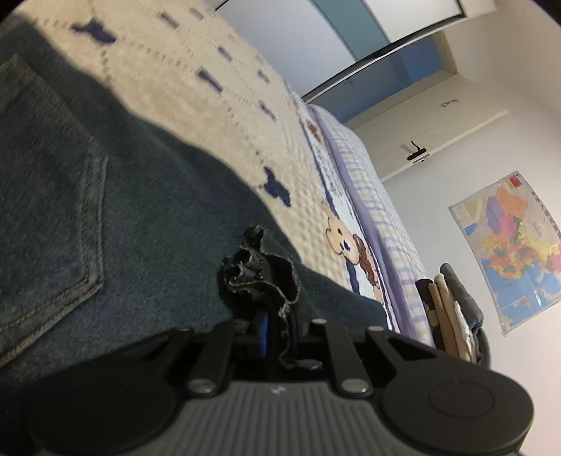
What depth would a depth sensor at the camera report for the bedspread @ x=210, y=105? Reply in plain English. The bedspread @ x=210, y=105 sits about 11.7 inches away.
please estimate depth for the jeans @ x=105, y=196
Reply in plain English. Looks like 4.1 inches.
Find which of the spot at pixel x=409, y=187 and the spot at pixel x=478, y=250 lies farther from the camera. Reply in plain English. It would be the spot at pixel x=409, y=187.
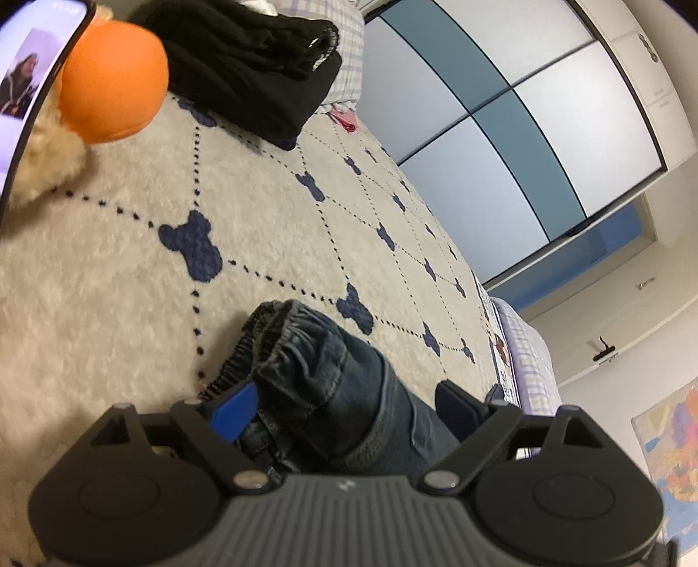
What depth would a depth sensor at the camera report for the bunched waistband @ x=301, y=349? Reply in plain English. The bunched waistband @ x=301, y=349 sits about 6.5 inches away.
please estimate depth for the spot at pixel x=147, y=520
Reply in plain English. Looks like 1.6 inches.
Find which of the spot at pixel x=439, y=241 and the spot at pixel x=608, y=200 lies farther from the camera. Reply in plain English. It would be the spot at pixel x=608, y=200.
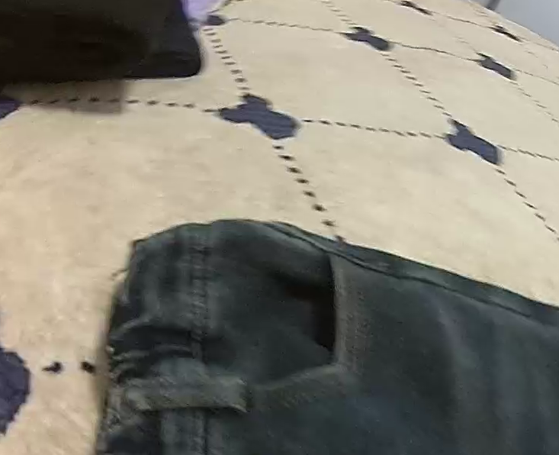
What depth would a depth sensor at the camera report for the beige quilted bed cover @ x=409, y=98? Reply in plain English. The beige quilted bed cover @ x=409, y=98 sits about 21.3 inches away.
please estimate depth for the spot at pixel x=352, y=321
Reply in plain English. Looks like 9.4 inches.
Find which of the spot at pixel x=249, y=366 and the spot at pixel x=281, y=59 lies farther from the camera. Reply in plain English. It would be the spot at pixel x=281, y=59.
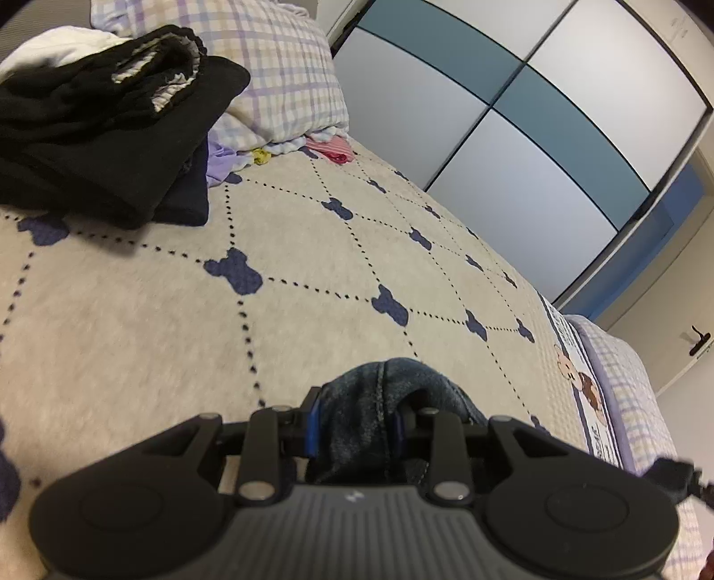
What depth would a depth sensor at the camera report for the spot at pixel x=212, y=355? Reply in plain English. The spot at pixel x=212, y=355 sits about 9.4 inches away.
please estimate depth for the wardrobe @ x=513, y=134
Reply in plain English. Looks like 47.6 inches.
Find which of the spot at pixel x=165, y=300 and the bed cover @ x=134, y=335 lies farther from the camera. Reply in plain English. It would be the spot at pixel x=165, y=300.
